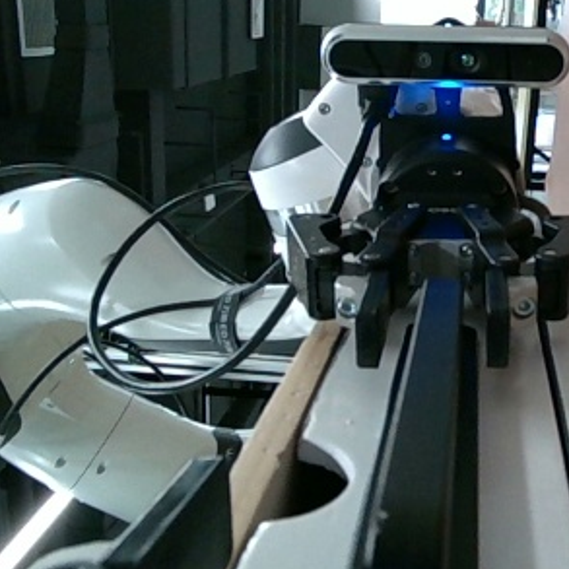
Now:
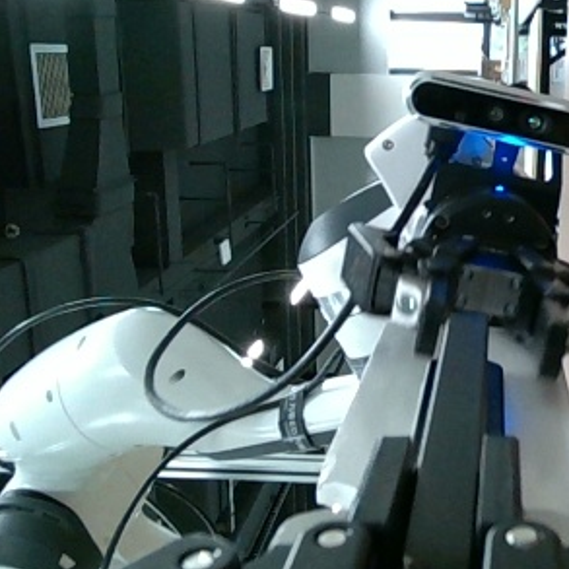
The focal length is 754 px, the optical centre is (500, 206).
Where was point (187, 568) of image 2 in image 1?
on the gripper
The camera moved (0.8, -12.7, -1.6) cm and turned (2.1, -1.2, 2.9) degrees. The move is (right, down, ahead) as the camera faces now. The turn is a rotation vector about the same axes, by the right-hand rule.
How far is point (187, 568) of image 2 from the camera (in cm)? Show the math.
In image 1: it moves with the camera, so can't triangulate
Depth by eye ≈ 10.8 cm
